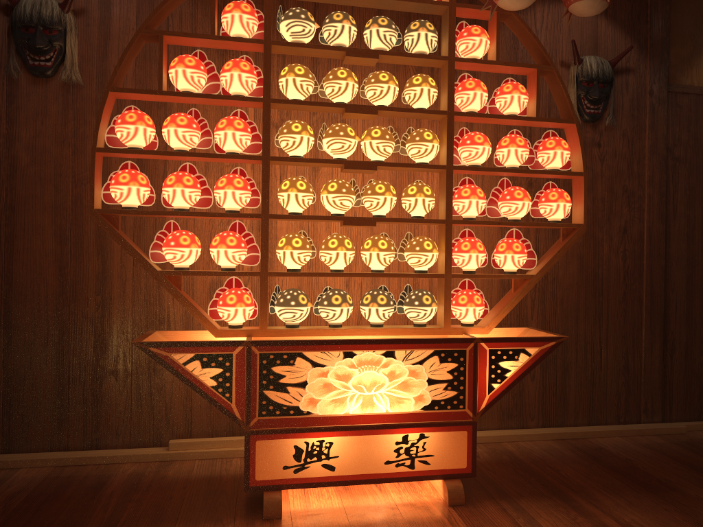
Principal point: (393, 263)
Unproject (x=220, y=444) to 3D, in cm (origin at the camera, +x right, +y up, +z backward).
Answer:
(-80, -83, -278)

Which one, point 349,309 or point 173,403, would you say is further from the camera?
point 173,403

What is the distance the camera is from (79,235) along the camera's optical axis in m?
2.75

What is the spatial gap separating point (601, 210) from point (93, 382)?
8.81 feet

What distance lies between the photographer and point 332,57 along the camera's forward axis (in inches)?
96.0

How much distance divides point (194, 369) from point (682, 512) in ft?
6.09

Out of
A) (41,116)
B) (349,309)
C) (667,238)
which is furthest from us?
(667,238)

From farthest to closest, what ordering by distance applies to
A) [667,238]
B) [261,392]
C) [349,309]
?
[667,238] > [349,309] > [261,392]

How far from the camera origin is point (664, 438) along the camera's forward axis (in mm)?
3203

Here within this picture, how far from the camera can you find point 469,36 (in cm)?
247

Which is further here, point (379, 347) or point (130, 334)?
point (130, 334)

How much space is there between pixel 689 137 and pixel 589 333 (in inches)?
49.3

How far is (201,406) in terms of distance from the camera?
286cm

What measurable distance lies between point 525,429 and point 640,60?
2.10 metres

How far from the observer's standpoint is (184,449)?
2749 millimetres

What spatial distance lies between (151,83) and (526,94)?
1703 mm

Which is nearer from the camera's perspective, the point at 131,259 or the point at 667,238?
the point at 131,259

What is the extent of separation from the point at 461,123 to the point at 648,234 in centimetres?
121

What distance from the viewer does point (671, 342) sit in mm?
3400

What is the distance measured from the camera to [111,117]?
277 cm

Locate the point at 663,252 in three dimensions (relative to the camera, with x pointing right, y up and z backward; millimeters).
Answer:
(1497, 59, -3370)

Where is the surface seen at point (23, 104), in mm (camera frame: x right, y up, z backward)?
(-1642, 705, -2691)

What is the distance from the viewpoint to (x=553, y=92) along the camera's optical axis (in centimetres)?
264
